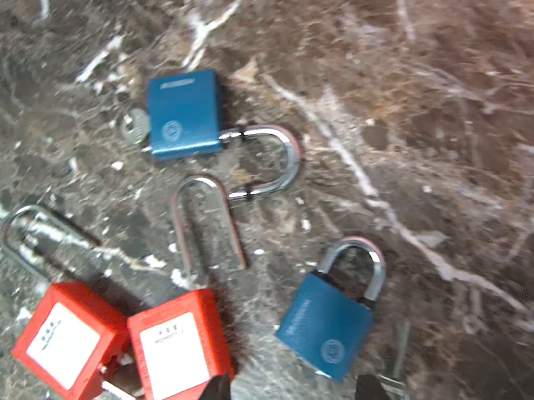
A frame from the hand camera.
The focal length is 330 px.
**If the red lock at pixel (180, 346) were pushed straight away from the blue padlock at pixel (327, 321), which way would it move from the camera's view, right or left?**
Left.

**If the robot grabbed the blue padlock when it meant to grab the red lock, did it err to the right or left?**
Right.

